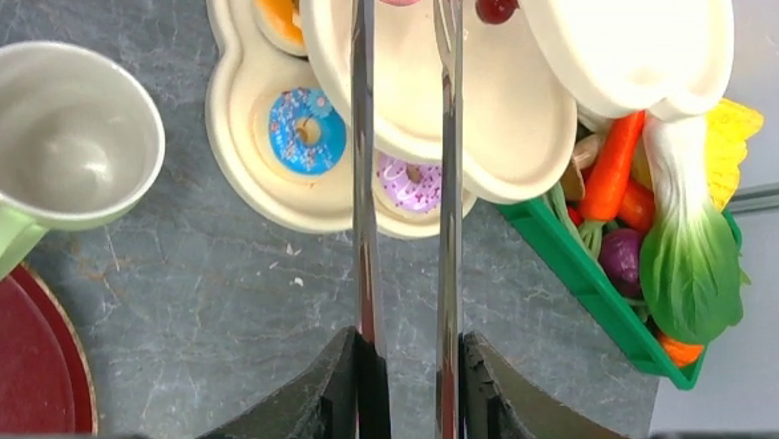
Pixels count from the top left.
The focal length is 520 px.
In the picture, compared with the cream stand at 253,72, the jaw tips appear lower.
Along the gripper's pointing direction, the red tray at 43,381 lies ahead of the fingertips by 2.7in.
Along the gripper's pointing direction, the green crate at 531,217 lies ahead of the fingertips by 10.7in.
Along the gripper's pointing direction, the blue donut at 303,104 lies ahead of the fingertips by 9.9in.
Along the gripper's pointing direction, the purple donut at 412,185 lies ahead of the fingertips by 9.7in.
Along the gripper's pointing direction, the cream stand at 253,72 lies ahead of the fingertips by 11.0in.
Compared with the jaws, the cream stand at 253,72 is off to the left.
